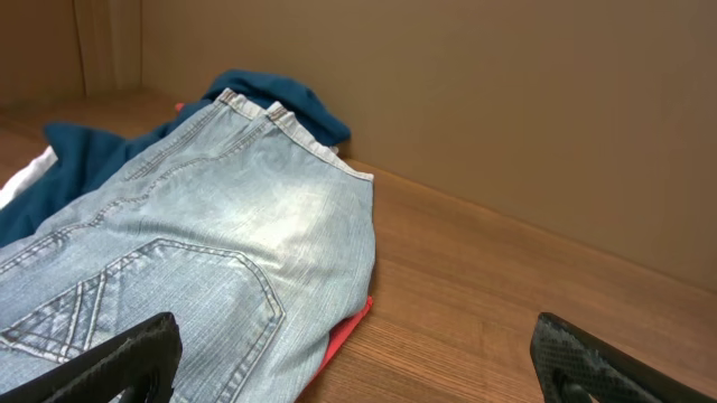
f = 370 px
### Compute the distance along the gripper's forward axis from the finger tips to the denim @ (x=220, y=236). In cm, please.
17.4 cm

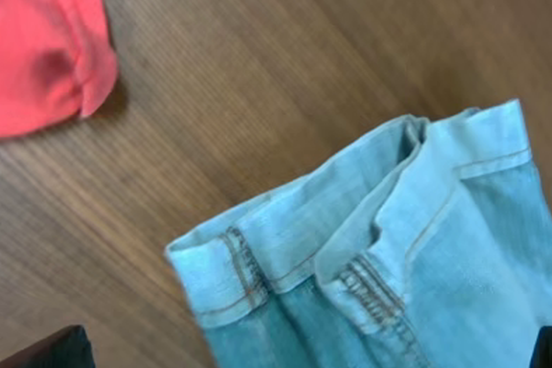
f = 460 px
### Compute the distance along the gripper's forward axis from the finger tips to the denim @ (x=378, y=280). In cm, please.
7.1 cm

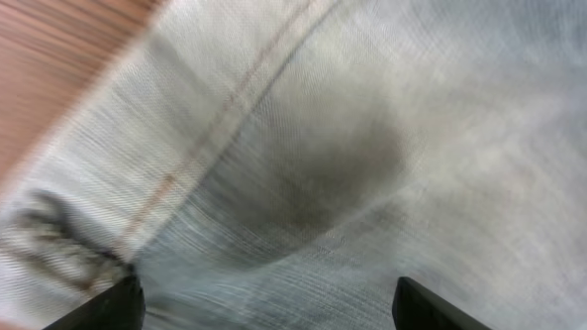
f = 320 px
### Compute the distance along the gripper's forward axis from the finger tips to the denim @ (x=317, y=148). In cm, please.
3.5 cm

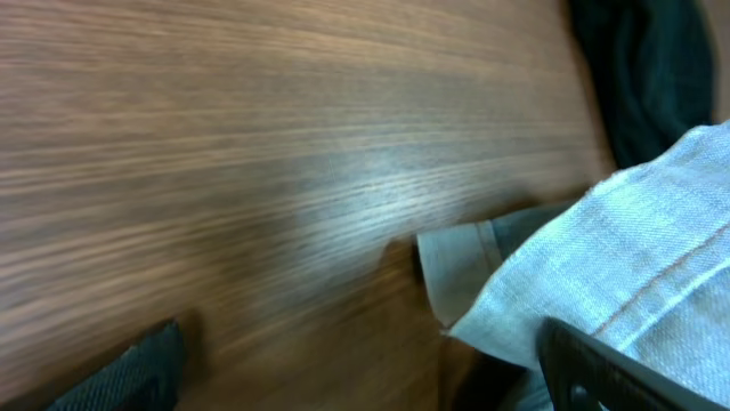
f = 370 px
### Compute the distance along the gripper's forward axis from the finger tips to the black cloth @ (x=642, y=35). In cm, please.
27.3 cm

